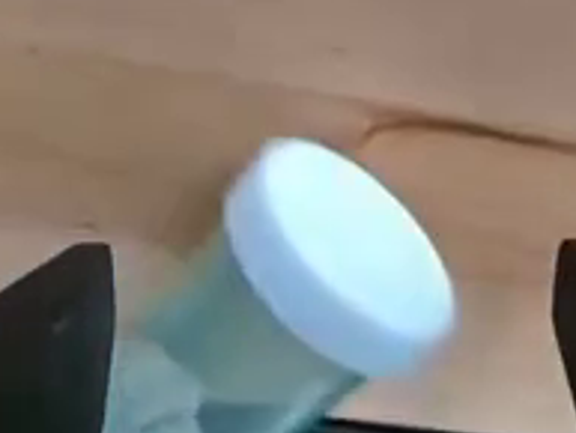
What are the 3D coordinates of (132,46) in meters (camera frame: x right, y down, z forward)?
(-0.017, -0.018, 0.103)

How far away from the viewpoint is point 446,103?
0.355 ft

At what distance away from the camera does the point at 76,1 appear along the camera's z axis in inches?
3.92

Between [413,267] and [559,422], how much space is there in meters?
0.044

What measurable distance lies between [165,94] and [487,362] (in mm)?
58

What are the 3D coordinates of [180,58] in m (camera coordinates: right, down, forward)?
(-0.012, -0.017, 0.104)

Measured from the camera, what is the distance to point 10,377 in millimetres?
74

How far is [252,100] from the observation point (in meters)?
0.108

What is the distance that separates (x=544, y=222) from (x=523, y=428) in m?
0.037

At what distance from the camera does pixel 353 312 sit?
0.107 meters

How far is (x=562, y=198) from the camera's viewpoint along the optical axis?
0.384 feet

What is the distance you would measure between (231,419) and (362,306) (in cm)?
2.1

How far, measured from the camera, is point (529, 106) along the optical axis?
0.109m

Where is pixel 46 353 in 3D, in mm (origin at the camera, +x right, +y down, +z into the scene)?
(-20, 11, 81)

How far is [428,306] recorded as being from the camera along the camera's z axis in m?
0.112

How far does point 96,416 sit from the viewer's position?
9.8 centimetres
